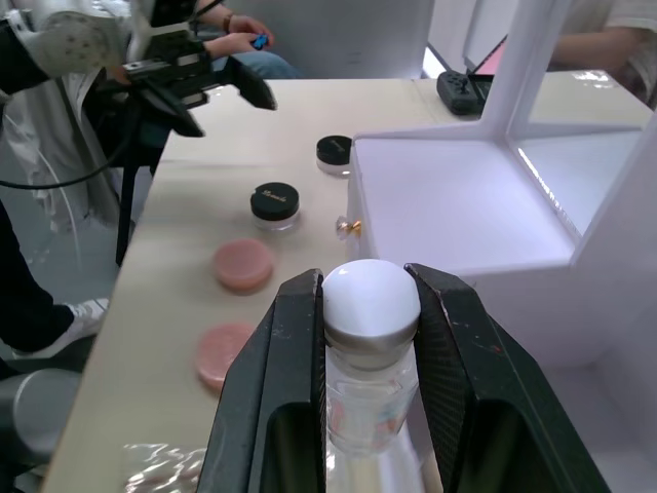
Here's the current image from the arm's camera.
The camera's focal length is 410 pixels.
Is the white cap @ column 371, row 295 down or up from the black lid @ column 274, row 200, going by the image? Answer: Down.
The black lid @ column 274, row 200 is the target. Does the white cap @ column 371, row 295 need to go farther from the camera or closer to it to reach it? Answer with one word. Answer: Farther.
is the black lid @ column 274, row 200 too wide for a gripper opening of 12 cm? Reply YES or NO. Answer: NO.
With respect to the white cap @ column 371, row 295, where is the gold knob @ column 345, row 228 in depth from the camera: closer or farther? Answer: Farther.
